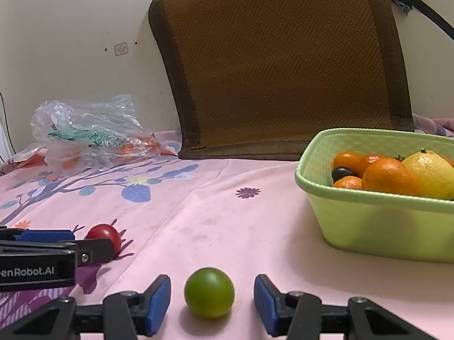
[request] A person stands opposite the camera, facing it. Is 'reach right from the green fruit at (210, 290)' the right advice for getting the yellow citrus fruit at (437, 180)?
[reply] no
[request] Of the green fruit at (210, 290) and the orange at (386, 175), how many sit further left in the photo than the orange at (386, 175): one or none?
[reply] one
